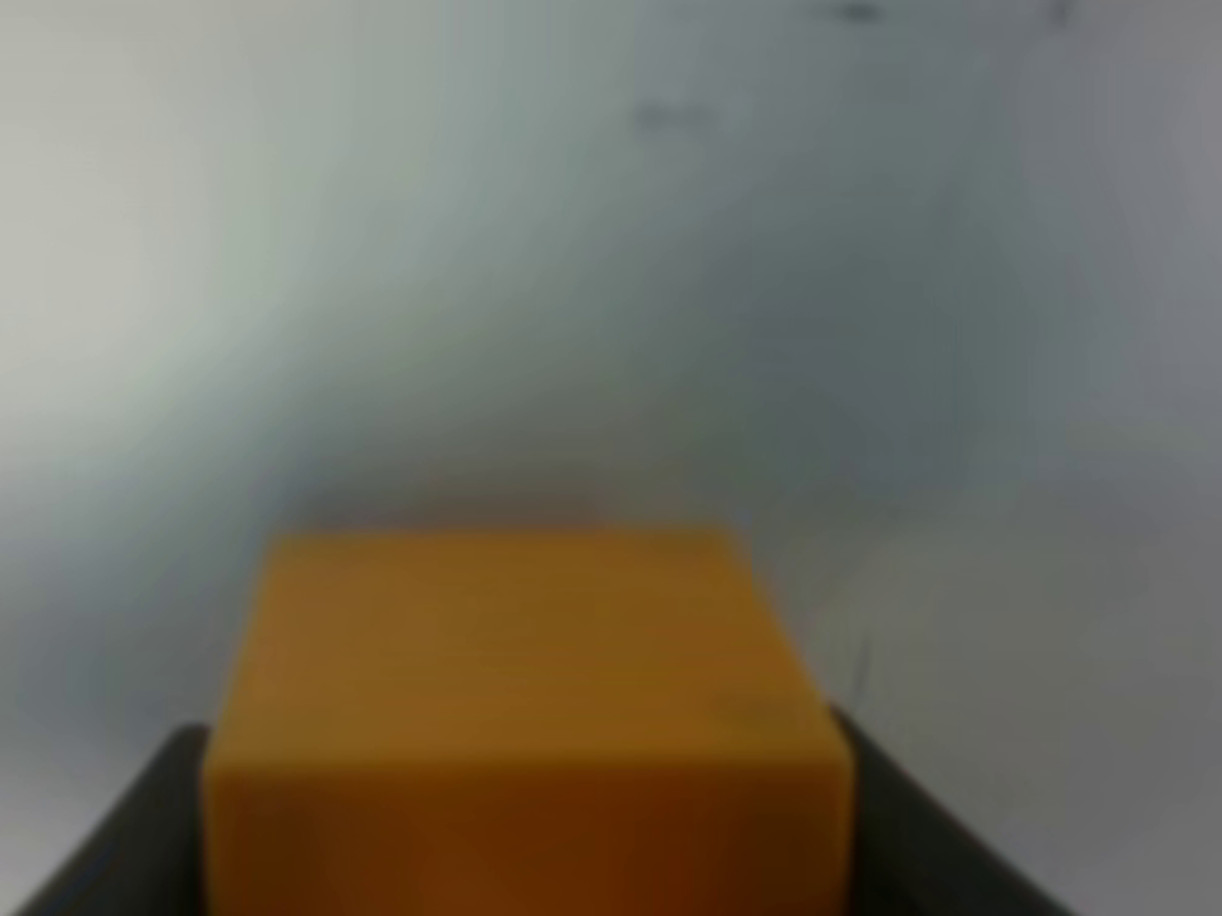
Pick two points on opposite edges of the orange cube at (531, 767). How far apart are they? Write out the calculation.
Physical span ≈ 4.3 cm
Edge pixels: (206, 767), (850, 767)
Span in the image = 850 - 206 = 644 px
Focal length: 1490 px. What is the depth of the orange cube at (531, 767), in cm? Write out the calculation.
Depth = focal length × physical span / span in the image = 1490 × 4.3 / 644 = 9.9 cm
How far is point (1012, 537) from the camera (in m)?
0.139
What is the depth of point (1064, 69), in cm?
12.9
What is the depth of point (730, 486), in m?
0.137
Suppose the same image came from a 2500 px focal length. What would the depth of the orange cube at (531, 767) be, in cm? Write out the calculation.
Depth = focal length × physical span / span in the image = 2500 × 4.3 / 644 = 16.7 cm
